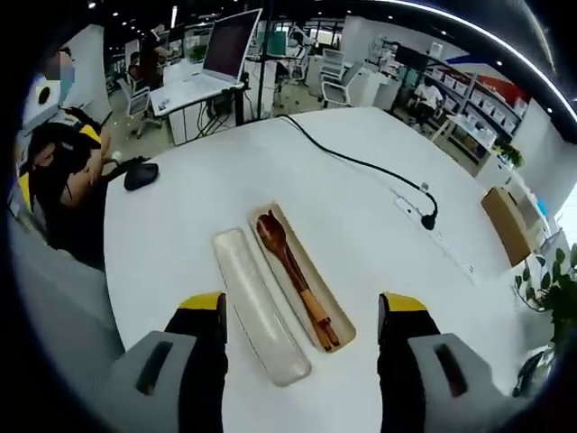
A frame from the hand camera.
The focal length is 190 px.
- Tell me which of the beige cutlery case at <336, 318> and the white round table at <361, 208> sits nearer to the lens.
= beige cutlery case
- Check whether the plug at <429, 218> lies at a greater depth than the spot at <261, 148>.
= No
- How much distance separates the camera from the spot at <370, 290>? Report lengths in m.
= 0.251
